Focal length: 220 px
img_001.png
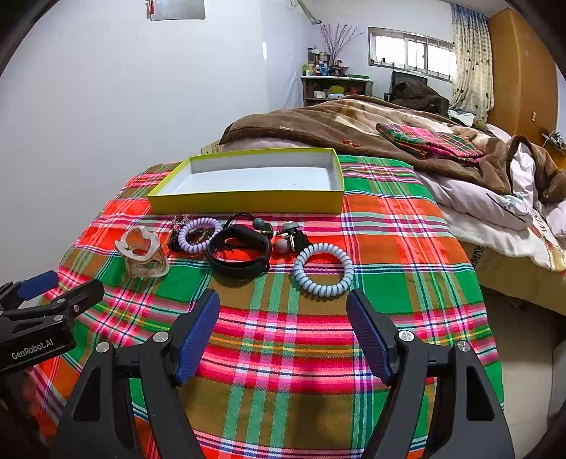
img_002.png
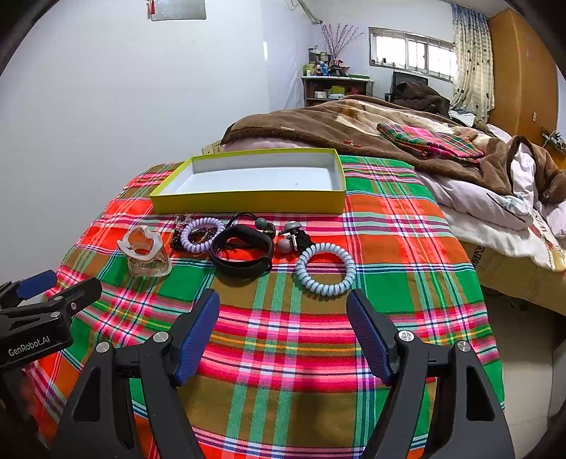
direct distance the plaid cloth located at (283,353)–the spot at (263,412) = 4.8 centimeters
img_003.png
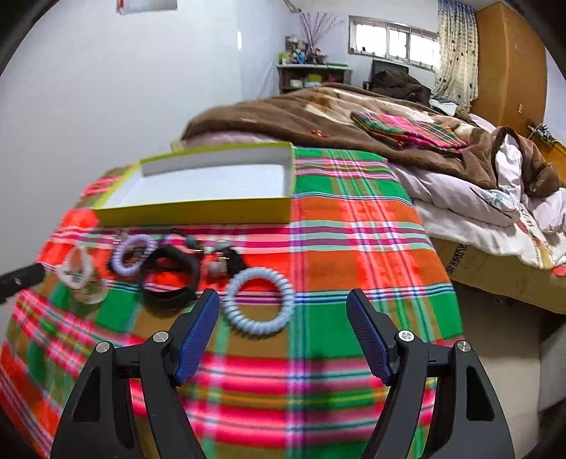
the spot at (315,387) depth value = 11.6 centimeters
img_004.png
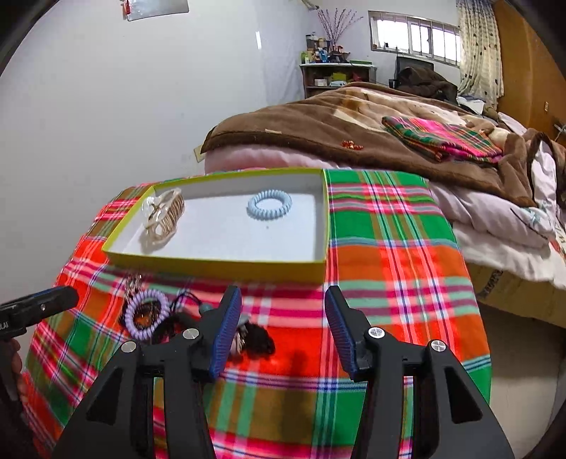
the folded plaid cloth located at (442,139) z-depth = 39.7 centimeters
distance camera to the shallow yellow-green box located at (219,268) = 18.7 centimeters
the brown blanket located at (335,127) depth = 52.1 centimeters
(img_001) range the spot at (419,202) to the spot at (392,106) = 160.2 centimeters
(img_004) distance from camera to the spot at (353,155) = 40.6 centimeters
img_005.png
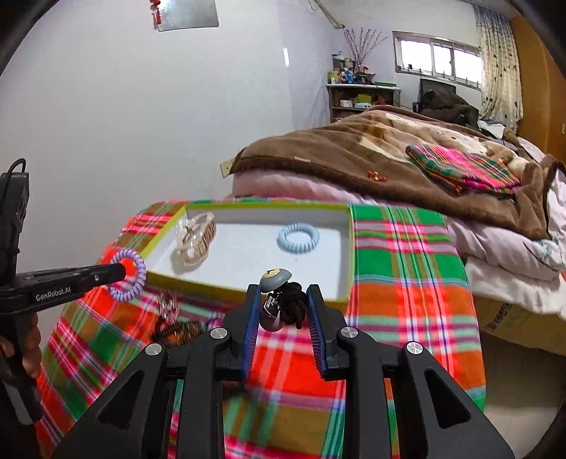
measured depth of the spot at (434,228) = 27.1 centimeters
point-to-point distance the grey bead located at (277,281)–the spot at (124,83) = 106.7 centimeters
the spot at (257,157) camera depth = 52.8 centimeters
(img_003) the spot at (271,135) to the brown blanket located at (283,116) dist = 11.2 centimeters
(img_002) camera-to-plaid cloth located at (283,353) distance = 14.4 centimeters
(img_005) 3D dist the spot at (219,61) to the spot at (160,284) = 125.6 centimeters
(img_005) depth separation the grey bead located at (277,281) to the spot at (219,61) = 77.6 centimeters
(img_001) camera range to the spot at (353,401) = 10.9 centimeters
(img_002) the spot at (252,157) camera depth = 37.8 centimeters
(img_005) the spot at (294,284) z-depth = 12.3 centimeters
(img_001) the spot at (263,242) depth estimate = 21.0 centimeters
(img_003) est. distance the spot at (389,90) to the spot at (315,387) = 231.8 centimeters
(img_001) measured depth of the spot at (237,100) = 129.1 centimeters
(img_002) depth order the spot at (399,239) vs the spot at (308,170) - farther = The spot at (308,170)
